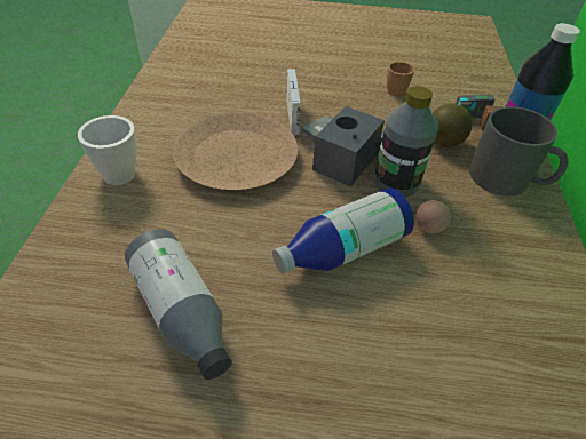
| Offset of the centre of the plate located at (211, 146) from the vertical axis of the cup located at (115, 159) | 17.0cm |
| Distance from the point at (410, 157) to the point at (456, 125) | 13.8cm |
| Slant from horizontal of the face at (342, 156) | 90 degrees |
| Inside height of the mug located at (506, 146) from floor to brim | 8.9cm |
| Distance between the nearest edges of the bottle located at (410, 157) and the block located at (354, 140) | 1.7cm |
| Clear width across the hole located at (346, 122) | 3.2cm |
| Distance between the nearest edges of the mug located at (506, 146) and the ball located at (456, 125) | 2.5cm |
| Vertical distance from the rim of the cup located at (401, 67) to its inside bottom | 4.4cm |
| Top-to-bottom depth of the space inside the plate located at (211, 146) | 1.4cm |
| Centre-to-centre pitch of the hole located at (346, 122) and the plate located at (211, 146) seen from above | 16.0cm |
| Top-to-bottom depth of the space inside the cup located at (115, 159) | 7.0cm |
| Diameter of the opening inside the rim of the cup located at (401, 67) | 4.0cm |
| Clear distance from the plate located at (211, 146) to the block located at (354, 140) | 2.5cm |
